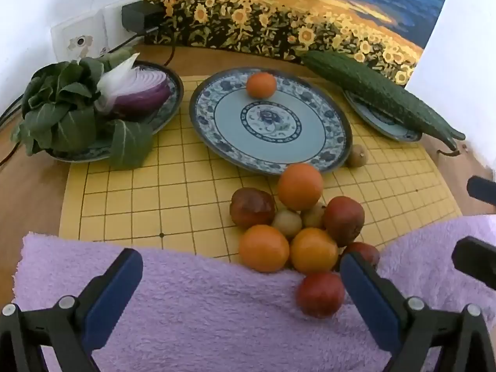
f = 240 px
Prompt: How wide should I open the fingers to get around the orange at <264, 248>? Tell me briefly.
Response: About 3.3 centimetres, judging by the image.

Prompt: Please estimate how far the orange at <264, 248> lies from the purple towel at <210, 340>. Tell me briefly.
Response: Roughly 7.1 centimetres in a straight line.

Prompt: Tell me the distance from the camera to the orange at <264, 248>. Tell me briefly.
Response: Maybe 15.0 centimetres.

